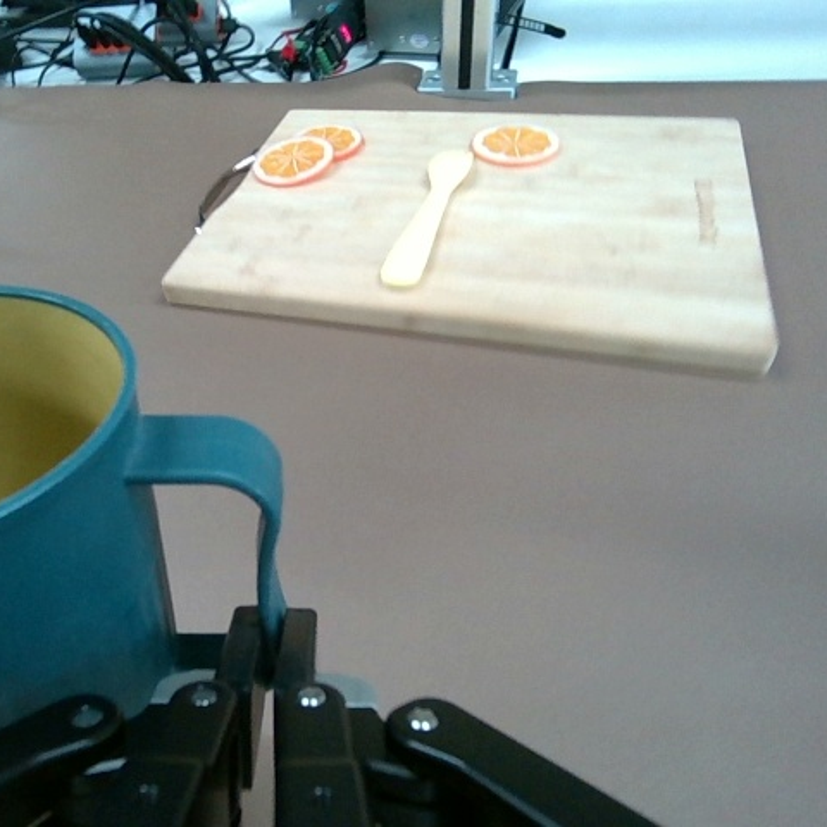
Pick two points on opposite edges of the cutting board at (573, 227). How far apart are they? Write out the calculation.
Physical size: about 32.2 cm
Endpoints: (238, 188), (759, 249)
Size in pixels = sqrt((759 - 238)^2 + (249 - 188)^2) = 525 px
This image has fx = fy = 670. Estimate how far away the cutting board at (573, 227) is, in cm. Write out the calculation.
Distance = focal length * physical size / size in pixels = 670 * 32.2 / 525 = 41.1 cm
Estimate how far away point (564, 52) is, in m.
0.614
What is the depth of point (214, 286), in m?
0.396
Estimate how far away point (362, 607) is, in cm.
26.7
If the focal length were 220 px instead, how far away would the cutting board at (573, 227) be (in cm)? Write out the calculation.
Distance = focal length * physical size / size in pixels = 220 * 32.2 / 525 = 13.5 cm
